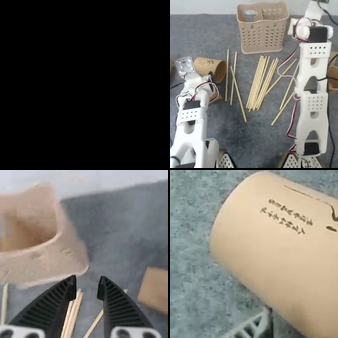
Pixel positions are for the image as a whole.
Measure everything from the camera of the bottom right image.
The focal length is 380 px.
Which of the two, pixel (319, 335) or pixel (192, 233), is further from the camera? Pixel (192, 233)
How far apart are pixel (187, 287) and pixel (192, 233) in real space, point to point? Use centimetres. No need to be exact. ~3 cm
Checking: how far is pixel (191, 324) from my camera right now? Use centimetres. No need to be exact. ~20 cm
